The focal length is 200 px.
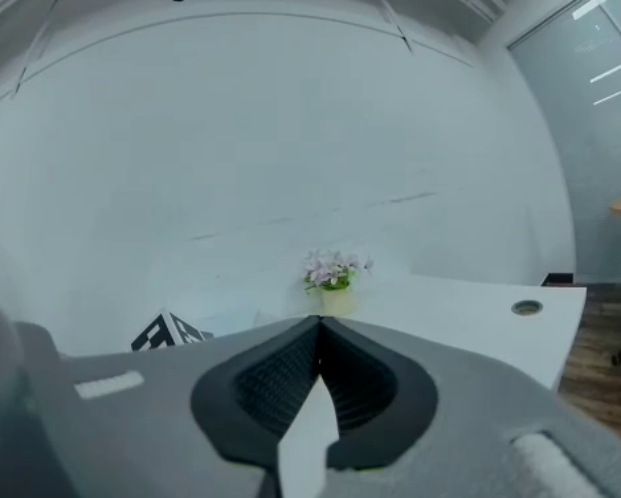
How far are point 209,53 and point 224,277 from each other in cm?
90.1

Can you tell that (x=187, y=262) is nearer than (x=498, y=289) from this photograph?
No

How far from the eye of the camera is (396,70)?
0.762 metres

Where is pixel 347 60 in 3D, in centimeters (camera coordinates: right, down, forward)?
(17.0, -89.0, 69.6)

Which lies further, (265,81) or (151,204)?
(265,81)

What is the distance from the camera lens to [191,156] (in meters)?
0.568

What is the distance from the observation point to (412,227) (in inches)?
29.95

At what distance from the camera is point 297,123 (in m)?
0.650

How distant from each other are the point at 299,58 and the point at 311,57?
60mm

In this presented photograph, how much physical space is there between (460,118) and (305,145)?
40.50 inches

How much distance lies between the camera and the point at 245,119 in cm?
60.6

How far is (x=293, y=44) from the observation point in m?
0.632

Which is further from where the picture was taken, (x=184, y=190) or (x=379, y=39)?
(x=379, y=39)

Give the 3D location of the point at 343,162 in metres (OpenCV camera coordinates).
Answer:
(0.122, -0.321, 0.691)

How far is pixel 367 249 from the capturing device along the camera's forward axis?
2.327 ft

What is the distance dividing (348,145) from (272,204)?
0.380m

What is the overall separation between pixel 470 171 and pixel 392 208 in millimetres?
638

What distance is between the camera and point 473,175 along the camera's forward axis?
0.875 meters

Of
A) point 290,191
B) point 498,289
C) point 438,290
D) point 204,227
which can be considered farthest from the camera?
point 290,191

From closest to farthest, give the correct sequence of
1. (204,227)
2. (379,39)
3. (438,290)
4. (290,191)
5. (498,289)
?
(498,289)
(438,290)
(204,227)
(290,191)
(379,39)

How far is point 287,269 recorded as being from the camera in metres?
0.645

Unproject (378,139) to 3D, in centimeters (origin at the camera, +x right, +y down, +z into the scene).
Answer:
(28.1, -45.1, 72.8)

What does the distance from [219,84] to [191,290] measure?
0.748 metres
